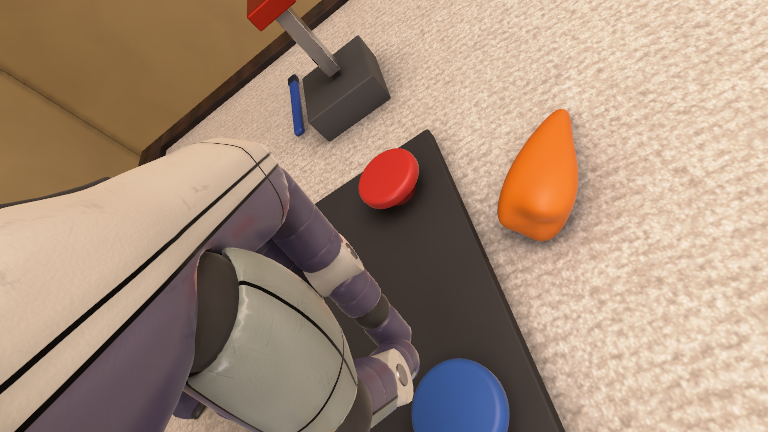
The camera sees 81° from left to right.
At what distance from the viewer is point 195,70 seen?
2.038 m

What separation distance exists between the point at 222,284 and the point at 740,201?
0.874 feet

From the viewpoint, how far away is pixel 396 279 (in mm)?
324

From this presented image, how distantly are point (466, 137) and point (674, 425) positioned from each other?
240mm

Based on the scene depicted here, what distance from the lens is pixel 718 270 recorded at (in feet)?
0.745

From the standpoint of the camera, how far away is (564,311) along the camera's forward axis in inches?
10.23

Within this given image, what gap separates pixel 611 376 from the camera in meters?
0.231

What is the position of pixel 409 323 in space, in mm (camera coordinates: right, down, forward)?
(17, 71, 299)

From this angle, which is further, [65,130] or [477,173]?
[65,130]

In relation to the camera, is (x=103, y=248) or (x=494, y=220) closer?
(x=103, y=248)

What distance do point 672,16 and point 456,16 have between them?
208 mm

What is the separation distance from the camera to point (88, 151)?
2038mm

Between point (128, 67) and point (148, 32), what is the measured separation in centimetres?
19.7

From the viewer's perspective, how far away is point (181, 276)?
7.1 cm

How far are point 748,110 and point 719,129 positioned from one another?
0.68 inches

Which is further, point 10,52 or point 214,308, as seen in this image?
point 10,52

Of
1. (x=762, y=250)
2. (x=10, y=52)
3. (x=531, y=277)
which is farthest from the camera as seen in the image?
(x=10, y=52)

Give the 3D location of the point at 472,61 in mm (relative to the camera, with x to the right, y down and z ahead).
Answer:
(81, -142, 418)

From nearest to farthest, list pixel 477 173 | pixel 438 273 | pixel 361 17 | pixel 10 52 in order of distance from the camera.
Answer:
pixel 438 273
pixel 477 173
pixel 361 17
pixel 10 52

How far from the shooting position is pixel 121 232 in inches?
2.63

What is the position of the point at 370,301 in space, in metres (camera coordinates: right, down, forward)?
(-0.005, 0.029, 0.155)

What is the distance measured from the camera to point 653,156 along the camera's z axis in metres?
0.275

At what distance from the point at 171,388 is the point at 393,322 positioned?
10.3cm
